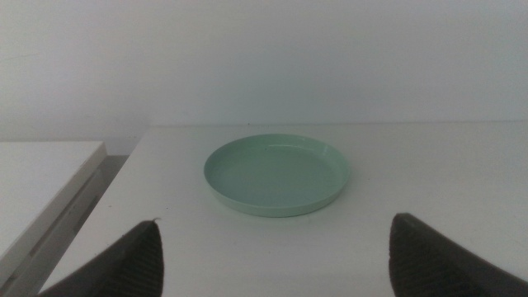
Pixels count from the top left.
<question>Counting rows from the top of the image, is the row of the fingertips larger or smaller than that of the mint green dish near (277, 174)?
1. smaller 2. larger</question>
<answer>2</answer>
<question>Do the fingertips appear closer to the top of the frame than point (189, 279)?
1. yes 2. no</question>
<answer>1</answer>
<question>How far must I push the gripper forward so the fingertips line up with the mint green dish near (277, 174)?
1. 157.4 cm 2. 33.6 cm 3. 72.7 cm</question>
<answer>2</answer>
